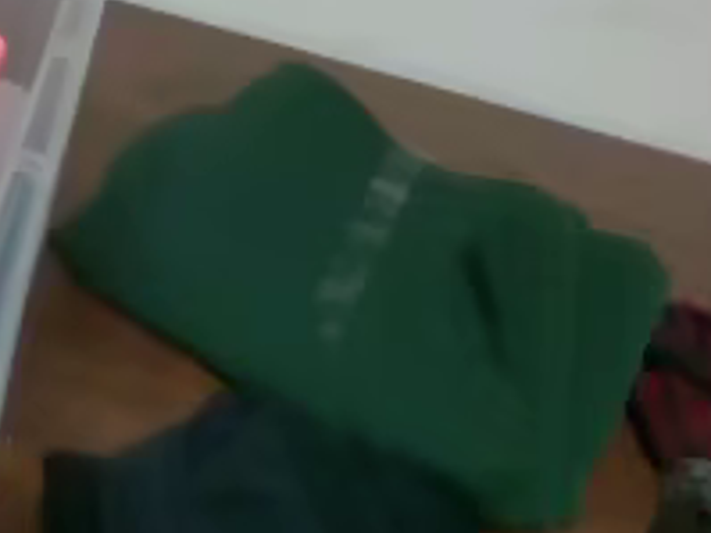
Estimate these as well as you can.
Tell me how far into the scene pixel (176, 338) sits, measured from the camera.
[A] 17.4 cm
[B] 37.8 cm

B

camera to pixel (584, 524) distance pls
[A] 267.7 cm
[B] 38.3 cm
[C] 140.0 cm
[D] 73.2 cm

B

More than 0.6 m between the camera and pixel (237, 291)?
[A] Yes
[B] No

B

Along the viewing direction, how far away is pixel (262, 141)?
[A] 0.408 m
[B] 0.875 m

A

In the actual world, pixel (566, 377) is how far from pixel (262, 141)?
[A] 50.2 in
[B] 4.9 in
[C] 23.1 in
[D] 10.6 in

B

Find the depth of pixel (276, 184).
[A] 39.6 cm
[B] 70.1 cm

A

